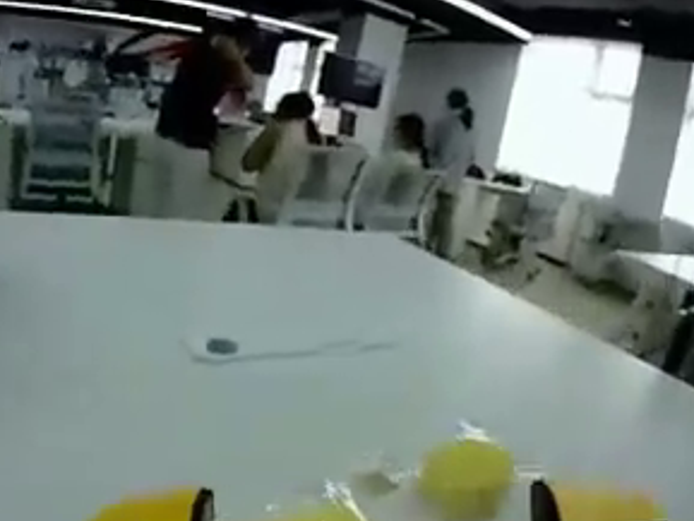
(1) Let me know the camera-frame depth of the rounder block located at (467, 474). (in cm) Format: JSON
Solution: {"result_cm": 39.2}
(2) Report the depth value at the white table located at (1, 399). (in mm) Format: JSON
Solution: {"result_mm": 383}
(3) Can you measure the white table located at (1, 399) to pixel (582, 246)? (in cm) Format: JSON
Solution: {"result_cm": 501.1}
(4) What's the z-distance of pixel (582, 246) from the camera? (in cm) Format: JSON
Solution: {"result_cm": 463.4}
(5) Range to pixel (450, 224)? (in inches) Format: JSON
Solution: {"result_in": 169.3}
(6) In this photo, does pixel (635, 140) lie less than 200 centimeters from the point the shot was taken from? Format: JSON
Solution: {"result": false}
